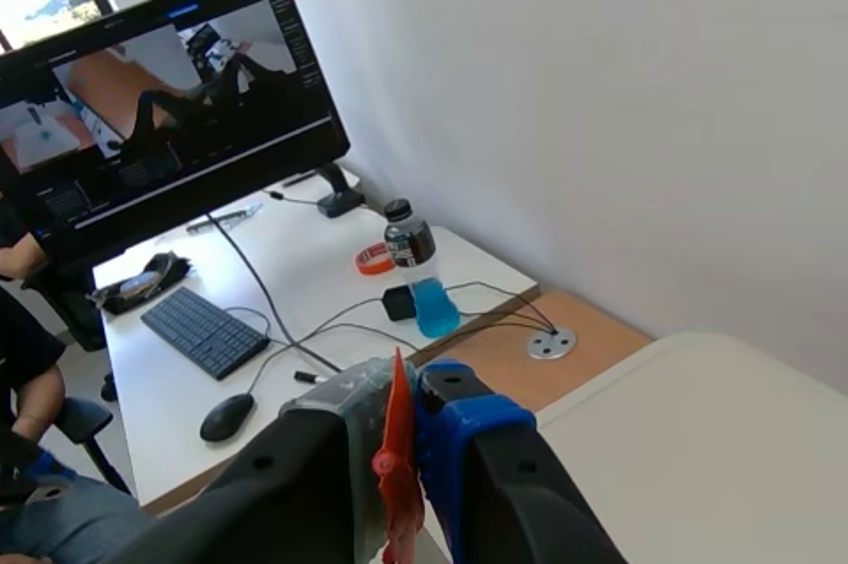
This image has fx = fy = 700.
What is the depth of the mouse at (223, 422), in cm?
106.1
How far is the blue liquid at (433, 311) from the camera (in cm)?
115.0
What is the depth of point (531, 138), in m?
1.00
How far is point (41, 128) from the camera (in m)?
1.17
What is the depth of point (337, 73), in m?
1.53
